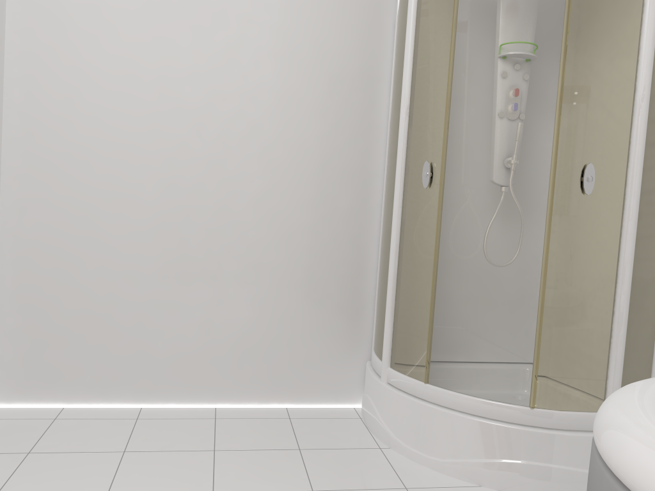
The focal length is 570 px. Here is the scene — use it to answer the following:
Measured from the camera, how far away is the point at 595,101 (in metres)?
1.93

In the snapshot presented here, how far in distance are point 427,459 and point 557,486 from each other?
46 centimetres

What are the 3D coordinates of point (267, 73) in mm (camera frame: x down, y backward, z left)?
(-790, -2599, 277)

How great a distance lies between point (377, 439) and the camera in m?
2.41

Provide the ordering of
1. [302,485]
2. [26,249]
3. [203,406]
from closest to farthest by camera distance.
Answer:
[302,485] → [26,249] → [203,406]

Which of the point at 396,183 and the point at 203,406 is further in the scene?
the point at 203,406

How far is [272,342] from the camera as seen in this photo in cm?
269

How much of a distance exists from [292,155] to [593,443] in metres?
1.91

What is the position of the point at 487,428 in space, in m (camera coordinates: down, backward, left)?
(0.66, -2.04, -0.58)

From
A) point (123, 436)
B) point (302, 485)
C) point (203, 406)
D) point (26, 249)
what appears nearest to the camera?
point (302, 485)

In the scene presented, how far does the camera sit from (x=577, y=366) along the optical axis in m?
1.99

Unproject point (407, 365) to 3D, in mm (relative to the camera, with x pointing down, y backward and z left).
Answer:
(488, -2306, -324)

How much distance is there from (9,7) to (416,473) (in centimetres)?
251

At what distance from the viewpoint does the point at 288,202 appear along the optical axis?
266 centimetres

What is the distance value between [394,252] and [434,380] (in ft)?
2.53

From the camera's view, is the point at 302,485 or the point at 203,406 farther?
the point at 203,406

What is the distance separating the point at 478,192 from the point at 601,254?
907 mm

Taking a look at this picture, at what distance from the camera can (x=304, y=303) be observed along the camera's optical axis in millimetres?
2709

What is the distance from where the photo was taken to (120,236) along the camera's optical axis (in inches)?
99.7

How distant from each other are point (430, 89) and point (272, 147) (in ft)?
2.59

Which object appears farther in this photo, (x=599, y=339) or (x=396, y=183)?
(x=396, y=183)

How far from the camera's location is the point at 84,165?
2.49 metres

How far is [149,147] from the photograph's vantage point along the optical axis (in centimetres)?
253
